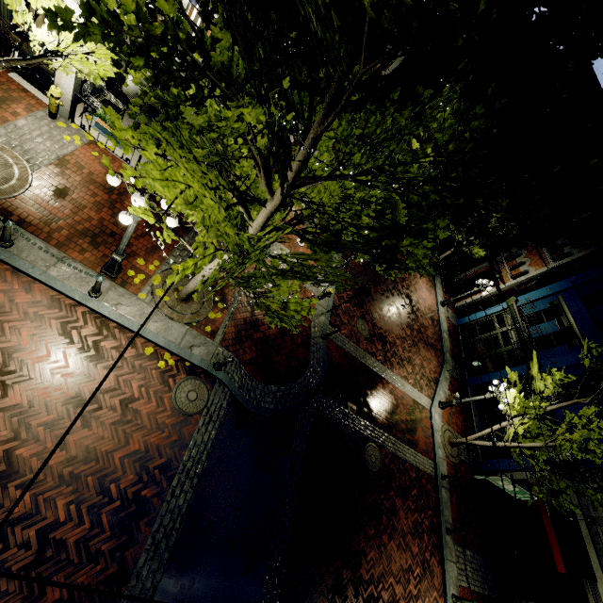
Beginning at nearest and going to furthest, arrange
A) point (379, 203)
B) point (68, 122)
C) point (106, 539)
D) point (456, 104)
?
1. point (379, 203)
2. point (106, 539)
3. point (68, 122)
4. point (456, 104)

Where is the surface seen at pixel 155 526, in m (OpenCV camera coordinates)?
(-3.17, 4.89, 6.56)

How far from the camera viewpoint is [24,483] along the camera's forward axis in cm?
560

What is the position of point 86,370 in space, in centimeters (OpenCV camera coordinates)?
(-494, 159, 691)

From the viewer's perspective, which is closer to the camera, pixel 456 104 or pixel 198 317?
pixel 198 317

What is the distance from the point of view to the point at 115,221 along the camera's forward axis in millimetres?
8719

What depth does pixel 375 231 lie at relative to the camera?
4.38 metres

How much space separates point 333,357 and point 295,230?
29.4 ft

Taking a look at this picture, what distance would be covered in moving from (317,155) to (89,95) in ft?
25.8

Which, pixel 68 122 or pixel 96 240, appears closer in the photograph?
pixel 96 240

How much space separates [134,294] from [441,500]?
14.6m

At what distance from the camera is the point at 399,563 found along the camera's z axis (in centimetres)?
1036

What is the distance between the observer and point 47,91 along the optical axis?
8258mm

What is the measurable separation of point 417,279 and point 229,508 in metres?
18.9

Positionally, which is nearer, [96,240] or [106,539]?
[106,539]

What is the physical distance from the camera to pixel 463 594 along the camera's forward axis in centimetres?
1156

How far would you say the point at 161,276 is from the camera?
891 cm

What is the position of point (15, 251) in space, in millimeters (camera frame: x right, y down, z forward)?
(-6509, -1147, 6863)

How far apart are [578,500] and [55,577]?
61.0 feet

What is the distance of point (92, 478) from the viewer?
6234 mm

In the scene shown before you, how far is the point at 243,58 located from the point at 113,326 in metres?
7.46

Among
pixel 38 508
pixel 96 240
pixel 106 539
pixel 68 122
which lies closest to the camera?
pixel 38 508

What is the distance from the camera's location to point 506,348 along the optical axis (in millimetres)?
19156
